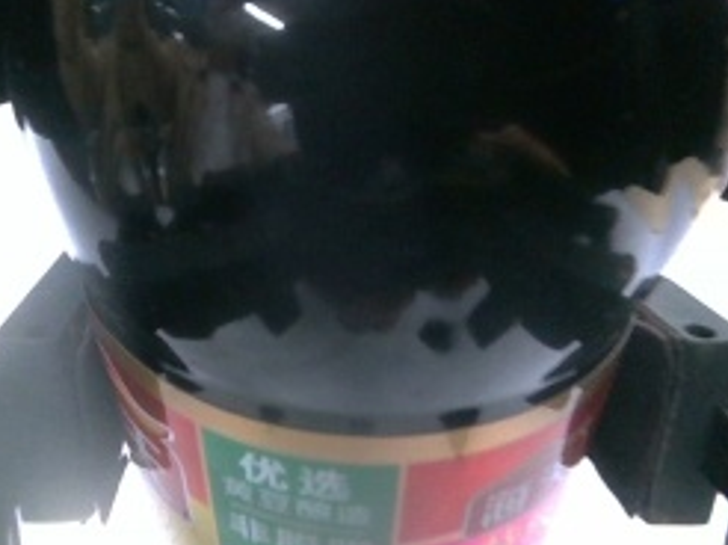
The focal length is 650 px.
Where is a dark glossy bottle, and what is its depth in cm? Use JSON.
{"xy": [380, 90], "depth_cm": 4.4}
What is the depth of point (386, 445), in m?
0.061
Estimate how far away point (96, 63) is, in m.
0.050
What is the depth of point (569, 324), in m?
0.057
